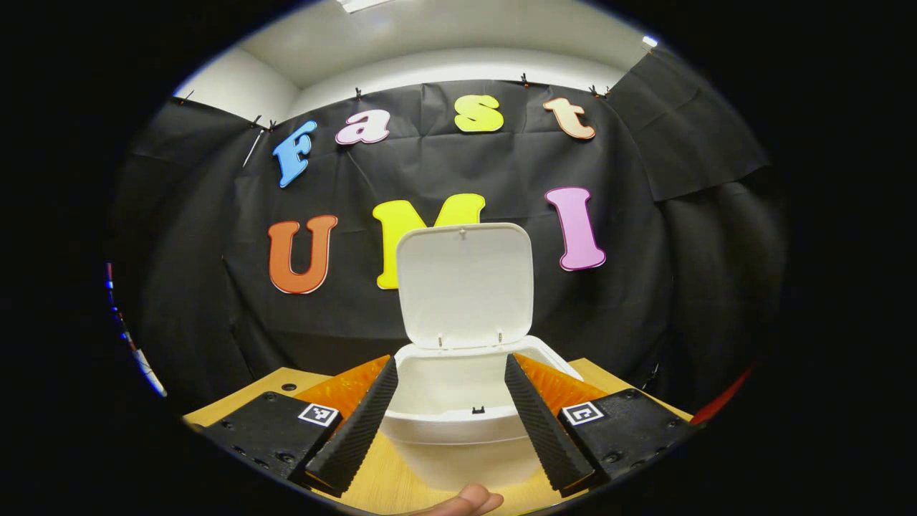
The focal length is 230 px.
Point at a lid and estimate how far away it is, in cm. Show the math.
Pixel: (466, 282)
Edges: (399, 290), (533, 281)
Apparent size = sqrt((533 - 399)^2 + (290 - 281)^2) = 134 px
Physical size ≈ 17.8 cm
Distance from the camera = focal length * physical size / apparent size = 230 * 17.8 / 134 = 30.6 cm
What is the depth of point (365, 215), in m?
0.646
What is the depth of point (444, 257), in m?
0.290
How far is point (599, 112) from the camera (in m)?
0.649
